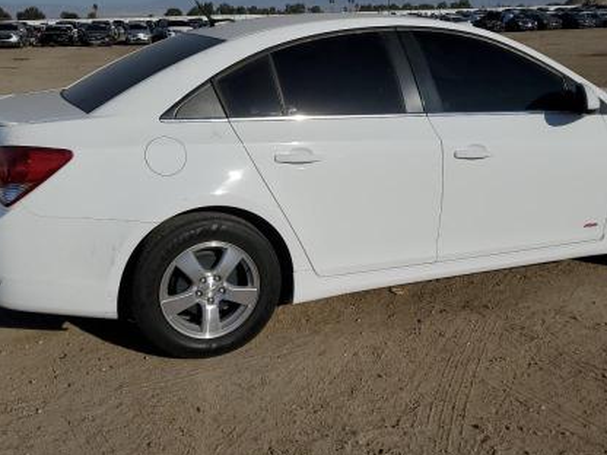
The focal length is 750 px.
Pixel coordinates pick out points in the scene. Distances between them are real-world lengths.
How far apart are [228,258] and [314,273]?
474 millimetres

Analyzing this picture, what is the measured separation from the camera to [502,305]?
14.2 feet

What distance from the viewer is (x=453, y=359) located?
3.73 m

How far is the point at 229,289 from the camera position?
372cm

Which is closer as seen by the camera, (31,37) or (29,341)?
(29,341)

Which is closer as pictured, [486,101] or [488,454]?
[488,454]

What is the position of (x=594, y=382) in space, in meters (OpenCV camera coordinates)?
(1.35, 0.72, 3.44)

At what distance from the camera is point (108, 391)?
139 inches

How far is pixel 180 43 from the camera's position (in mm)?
4197

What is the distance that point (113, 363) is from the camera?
3788 millimetres

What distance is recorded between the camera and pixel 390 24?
4055mm

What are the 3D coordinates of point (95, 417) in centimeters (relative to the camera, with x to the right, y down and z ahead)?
(-90, 82, 331)

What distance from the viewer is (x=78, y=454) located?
10.0 ft

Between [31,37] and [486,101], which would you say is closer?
[486,101]

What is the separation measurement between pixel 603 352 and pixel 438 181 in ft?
3.94

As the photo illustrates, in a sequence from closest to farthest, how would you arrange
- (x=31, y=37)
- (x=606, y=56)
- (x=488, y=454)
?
(x=488, y=454) → (x=606, y=56) → (x=31, y=37)

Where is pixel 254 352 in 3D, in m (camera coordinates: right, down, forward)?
(-0.25, 0.64, 3.88)

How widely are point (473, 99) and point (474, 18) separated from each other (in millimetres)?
60927

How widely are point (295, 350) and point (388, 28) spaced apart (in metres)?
1.79

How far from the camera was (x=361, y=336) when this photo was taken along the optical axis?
13.2 ft

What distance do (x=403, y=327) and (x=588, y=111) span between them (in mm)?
1630

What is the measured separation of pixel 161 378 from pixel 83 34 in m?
49.5

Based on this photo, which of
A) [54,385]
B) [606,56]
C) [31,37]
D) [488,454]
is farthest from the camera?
[31,37]
